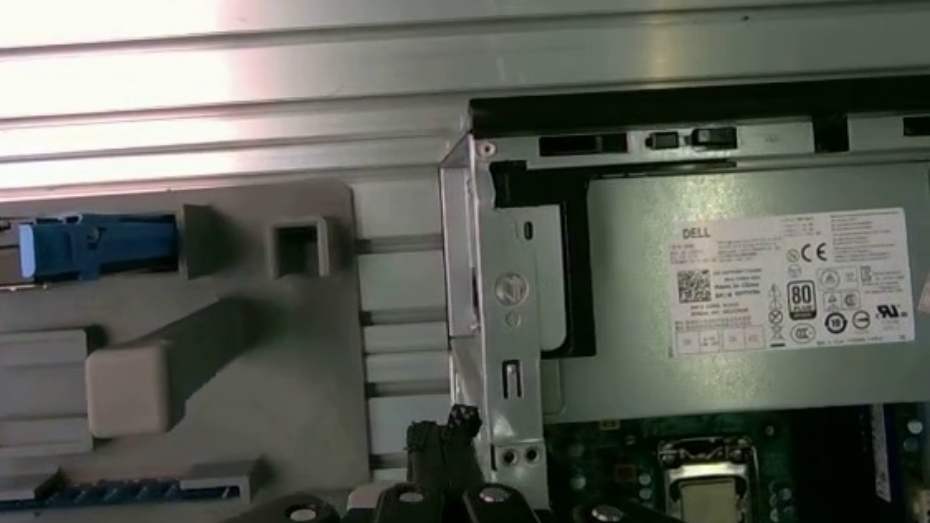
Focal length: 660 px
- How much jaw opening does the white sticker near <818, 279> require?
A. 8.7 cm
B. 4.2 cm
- B
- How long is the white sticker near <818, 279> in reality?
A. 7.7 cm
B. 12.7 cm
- A
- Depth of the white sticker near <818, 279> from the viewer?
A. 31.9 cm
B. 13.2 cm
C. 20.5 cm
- C
